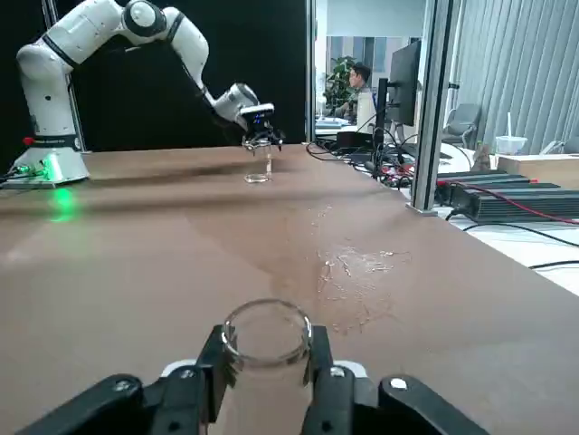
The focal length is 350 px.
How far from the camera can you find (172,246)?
64.8 centimetres

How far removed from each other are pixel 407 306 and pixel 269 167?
3.108 feet

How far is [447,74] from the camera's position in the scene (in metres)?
0.72

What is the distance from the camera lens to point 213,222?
76.7cm

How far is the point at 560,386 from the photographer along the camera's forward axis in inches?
13.10

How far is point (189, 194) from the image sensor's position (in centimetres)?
98.2

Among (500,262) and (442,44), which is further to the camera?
(442,44)

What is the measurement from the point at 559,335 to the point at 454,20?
0.60 meters

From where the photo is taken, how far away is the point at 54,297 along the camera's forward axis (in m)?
0.49

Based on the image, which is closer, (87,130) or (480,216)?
(480,216)

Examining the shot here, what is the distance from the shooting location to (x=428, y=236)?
2.228ft

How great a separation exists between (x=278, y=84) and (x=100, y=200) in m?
1.14

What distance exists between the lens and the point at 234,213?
826 mm

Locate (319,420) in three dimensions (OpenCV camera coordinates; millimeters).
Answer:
(7, 46, 80)

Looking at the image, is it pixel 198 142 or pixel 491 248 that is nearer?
pixel 491 248

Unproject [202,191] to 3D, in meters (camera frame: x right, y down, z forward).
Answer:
(-0.256, -0.079, 1.013)

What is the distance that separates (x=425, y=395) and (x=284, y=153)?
5.162ft
